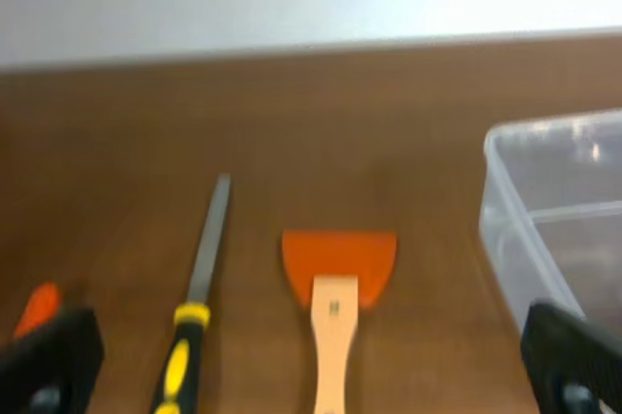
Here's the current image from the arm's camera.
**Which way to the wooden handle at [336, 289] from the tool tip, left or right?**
right

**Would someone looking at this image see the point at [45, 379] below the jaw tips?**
yes

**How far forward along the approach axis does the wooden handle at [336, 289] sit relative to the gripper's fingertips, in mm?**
192

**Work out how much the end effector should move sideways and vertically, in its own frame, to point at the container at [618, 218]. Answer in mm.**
right by 255; down by 129

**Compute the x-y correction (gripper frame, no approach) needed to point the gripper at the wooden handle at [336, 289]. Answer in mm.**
right by 16; down by 158

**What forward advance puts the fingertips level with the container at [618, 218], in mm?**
247

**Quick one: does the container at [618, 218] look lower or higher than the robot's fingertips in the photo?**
higher

